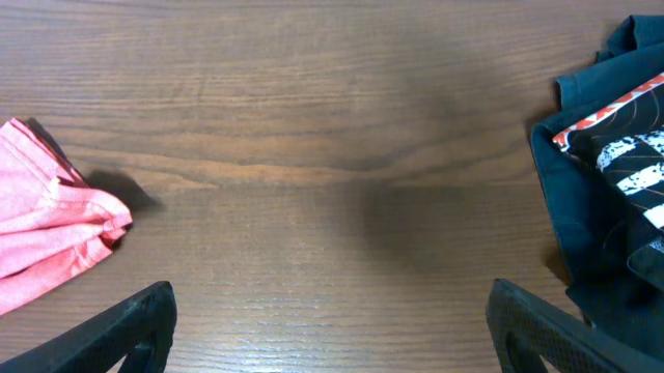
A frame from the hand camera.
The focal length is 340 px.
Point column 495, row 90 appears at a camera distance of 29.3 cm.
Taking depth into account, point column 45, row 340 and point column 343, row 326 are 22.1 cm apart.
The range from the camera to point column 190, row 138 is 29.7 cm.
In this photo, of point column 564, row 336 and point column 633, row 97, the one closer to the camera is point column 564, row 336.
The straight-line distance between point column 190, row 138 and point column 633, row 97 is 32.7 cm.
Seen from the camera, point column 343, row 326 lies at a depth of 23.7 cm.
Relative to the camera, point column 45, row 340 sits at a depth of 24.6 cm.
